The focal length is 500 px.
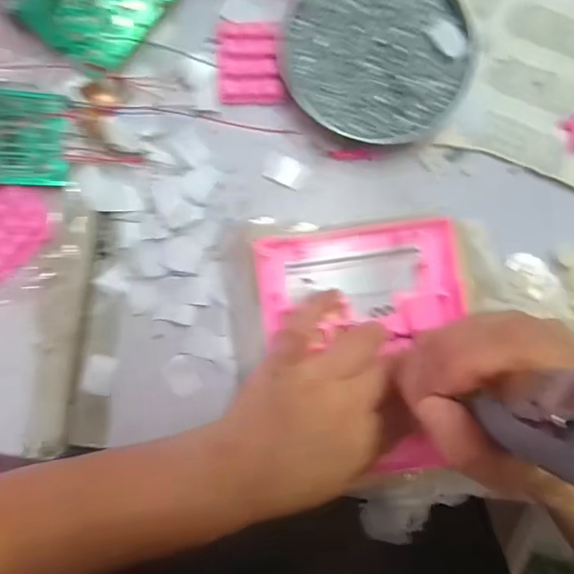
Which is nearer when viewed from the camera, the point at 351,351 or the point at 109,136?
the point at 351,351

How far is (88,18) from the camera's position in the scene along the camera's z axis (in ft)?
1.11

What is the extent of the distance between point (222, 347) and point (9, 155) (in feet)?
0.65

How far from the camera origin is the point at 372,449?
273mm

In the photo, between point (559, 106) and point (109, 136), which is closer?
point (109, 136)

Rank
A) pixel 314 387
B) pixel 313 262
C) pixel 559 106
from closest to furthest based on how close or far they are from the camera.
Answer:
1. pixel 314 387
2. pixel 313 262
3. pixel 559 106

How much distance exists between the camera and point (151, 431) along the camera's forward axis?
0.35 metres

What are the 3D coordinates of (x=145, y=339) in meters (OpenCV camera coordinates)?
(-0.105, 0.039, 0.360)

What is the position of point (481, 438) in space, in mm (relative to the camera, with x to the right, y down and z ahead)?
(79, 62, 206)

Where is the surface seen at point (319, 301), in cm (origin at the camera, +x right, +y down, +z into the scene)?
(1.8, 0.8, 28.5)

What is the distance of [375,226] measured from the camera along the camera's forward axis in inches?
13.50

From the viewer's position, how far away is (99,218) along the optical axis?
351 mm

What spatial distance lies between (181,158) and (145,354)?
14.7 centimetres

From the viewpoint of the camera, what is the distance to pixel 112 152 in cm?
35.0

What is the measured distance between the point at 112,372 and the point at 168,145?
0.562 feet

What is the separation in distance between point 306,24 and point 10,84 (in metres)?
0.21

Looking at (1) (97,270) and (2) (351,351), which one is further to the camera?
(1) (97,270)

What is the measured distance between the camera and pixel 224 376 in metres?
0.36

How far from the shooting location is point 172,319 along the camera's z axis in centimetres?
36.2

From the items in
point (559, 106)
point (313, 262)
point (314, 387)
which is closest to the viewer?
point (314, 387)

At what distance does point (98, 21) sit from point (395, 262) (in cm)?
26.5

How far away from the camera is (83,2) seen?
33.4 cm

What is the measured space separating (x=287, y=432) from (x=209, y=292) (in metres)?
0.13
